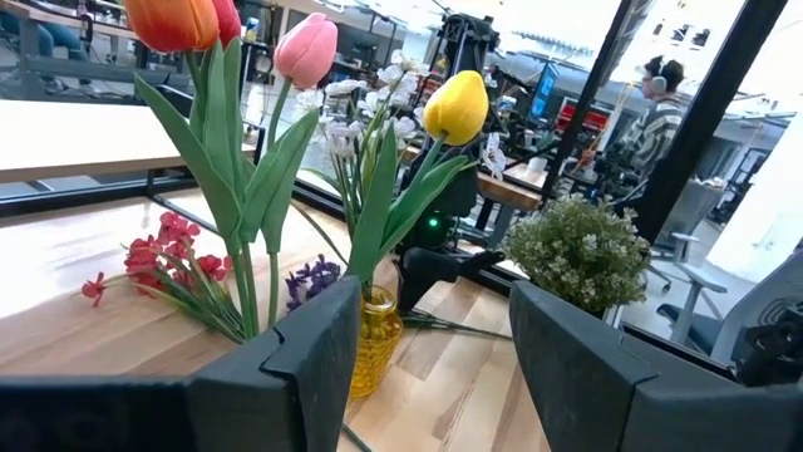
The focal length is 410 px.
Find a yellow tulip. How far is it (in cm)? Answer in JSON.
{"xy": [454, 107], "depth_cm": 21.3}
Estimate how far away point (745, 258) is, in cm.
390.8
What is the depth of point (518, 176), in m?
1.859
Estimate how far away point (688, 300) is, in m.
1.972
